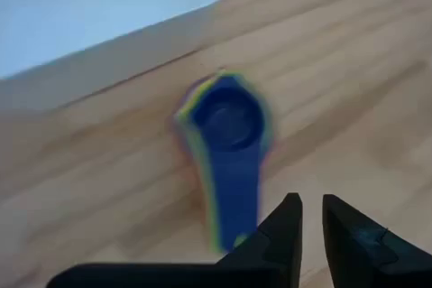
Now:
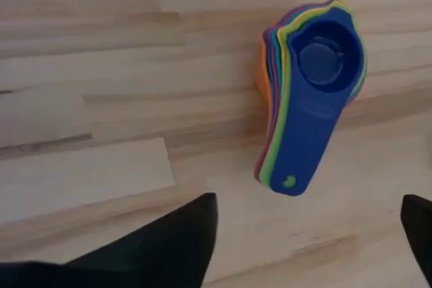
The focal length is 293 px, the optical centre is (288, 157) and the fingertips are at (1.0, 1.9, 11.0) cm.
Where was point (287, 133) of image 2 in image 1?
[221, 199]
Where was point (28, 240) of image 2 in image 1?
out of view
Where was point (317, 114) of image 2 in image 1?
[240, 171]
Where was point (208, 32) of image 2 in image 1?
[129, 130]
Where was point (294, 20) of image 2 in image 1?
[190, 99]
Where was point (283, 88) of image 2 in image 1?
[200, 162]
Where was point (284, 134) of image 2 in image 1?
[219, 201]
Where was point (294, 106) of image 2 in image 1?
[216, 173]
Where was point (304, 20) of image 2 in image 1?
[198, 96]
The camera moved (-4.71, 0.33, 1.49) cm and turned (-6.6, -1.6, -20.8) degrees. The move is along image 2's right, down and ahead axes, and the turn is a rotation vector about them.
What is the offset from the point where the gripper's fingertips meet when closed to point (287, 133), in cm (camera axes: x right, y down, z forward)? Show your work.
Same point in image 1: (221, 199)
Lens distortion: small
Without the rotation = (221, 199) rotated by (6.6, 1.6, 20.8) degrees = (225, 141)
Disparity in x = 225 − 287 = -62 px
Pixels from centre = 225 − 288 = -63 px
Depth = (focal length × move right − pixels from centre × move ahead) ÷ disparity = (293 × (-4.71) − (-63) × 1.49) ÷ (-62) = (-1380.03 − (-93.87)) ÷ (-62) = -1286.16 ÷ (-62) = 20.7 cm
Right of the camera = (x − centre x) × depth ÷ focal length = (287 − 288) × 20.7 ÷ 293 = -0.1 cm
Down from the camera = (y − centre y) × depth ÷ focal length = (133 − 157) × 20.7 ÷ 293 = -1.7 cm
From the fingertips = (right, down, depth) − fingertips = (-0.1, -1.7, 20.7) − (1.0, 1.9, 11.0) = (-1.1, -3.6, 9.7) cm
Would closing now pinch that exact spot? no
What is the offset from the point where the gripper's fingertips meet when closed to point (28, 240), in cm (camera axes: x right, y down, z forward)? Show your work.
Same point in image 1: out of view, so can't triangulate
Depth by eye ≈ 21.6 cm
Right of the camera ≈ -19.5 cm
Down from the camera ≈ 6.2 cm
From the fingertips = (right, down, depth) − fingertips = (-19.5, 6.2, 21.6) − (1.0, 1.9, 11.0) = (-20.5, 4.3, 10.6) cm
Would closing now pinch that exact spot? no
